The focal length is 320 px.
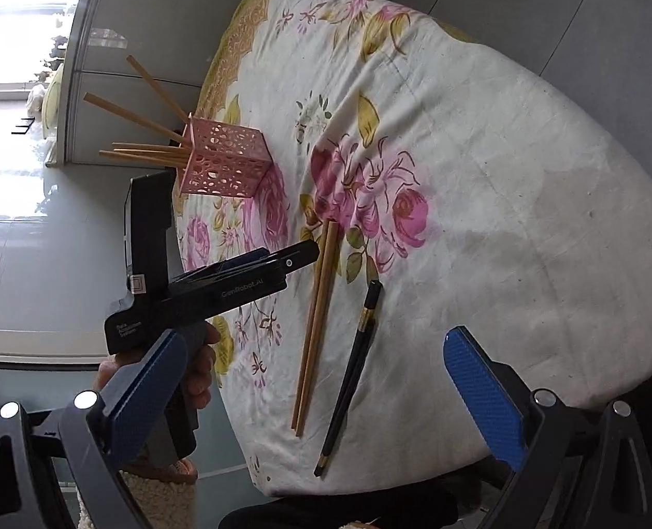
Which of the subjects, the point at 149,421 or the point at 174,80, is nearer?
the point at 149,421

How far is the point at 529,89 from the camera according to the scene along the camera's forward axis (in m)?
0.131

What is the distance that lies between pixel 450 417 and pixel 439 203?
0.139 metres

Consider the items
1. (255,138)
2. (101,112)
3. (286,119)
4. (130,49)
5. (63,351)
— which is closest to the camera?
(286,119)

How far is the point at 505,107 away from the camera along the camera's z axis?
0.145 meters

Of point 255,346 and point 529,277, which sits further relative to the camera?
point 255,346

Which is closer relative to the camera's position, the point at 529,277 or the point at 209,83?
the point at 529,277

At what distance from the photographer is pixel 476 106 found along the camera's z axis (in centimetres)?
16.0

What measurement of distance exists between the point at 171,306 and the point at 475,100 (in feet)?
0.734

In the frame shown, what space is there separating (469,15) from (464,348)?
0.642 meters

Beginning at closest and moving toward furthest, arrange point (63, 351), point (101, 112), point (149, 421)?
point (149, 421) → point (63, 351) → point (101, 112)

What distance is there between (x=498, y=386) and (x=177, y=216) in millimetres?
786

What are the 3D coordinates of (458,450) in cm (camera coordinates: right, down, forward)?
(8.8, 12.4, 17.3)

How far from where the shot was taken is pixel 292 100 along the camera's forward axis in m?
0.333

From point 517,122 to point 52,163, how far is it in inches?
57.38

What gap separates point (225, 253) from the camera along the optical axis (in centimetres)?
49.6

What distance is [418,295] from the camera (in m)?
0.206

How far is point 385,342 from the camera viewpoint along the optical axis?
9.07 inches

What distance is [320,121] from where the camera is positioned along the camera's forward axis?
290mm

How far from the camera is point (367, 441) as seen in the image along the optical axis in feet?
0.792

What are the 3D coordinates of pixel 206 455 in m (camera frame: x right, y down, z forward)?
(-0.239, 0.396, 0.537)

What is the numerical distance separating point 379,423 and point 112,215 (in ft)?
3.582

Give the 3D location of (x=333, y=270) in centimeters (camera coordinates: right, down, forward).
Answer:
(0.6, 0.5, 28.0)
